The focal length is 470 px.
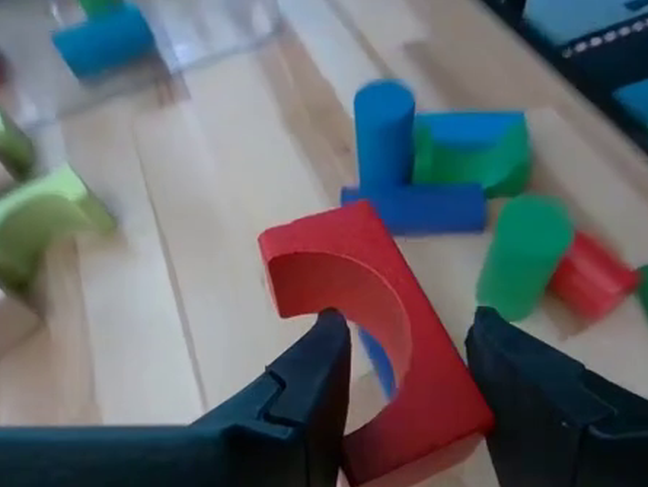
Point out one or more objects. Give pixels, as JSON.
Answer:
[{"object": "red wooden arch block", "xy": [373, 336]}]

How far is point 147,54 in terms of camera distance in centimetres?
35.7

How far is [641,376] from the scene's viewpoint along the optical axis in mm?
195

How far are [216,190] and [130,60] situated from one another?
143 mm

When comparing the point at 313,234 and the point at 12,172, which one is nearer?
the point at 313,234

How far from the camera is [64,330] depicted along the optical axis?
24.5cm

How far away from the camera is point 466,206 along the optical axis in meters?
0.238

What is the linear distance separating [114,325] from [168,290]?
0.030 m

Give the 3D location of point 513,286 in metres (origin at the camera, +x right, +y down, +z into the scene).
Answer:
(0.080, 0.018, 0.192)

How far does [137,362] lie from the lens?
0.230m

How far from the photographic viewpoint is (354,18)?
0.367 meters

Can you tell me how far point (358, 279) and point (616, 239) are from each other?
0.192 meters

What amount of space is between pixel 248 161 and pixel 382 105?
105mm

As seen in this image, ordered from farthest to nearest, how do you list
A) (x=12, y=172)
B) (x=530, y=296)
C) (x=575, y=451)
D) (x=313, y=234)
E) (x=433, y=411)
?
1. (x=12, y=172)
2. (x=530, y=296)
3. (x=313, y=234)
4. (x=433, y=411)
5. (x=575, y=451)

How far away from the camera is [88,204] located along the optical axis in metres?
0.258

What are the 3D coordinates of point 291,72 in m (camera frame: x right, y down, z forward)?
(-0.022, -0.121, 0.339)

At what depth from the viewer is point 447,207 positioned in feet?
0.784

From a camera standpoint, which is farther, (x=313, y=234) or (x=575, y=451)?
(x=313, y=234)
